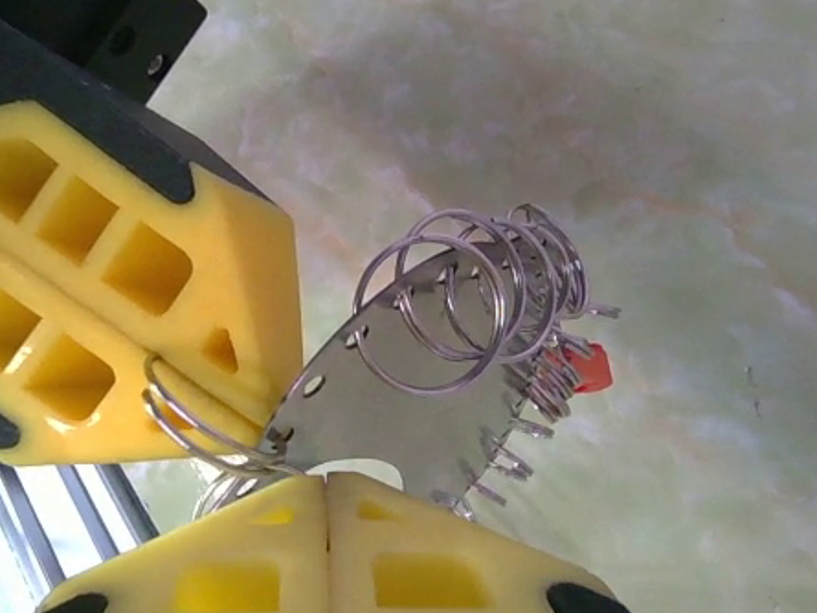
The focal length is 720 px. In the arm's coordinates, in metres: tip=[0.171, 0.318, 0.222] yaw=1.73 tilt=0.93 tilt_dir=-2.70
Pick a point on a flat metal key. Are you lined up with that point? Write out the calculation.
Flat metal key: at (364, 404)
Where the gripper would land if it went straight down: (528, 547)
Offset right in the picture ≈ 0.002 m
Offset up in the picture ≈ 0.015 m
Picture right, in the arm's axes = (cos(yaw), sin(yaw)) = (cos(1.73), sin(1.73)) = (-0.159, 0.987)
Picture up, in the arm's axes = (-sin(yaw), cos(yaw)) = (-0.987, -0.159)
Move = offset right × picture right + offset up × picture up = 0.002 × (-0.159, 0.987) + 0.015 × (-0.987, -0.159) = (-0.015, 0.000) m
Goal = tip + move = (0.171, 0.318) + (-0.015, 0.000) = (0.156, 0.318) m
Distance to move = √((-0.015)² + 0.000²) = 0.015 m
Lined up (within 0.02 m)? 0.015 < 0.02, so yes
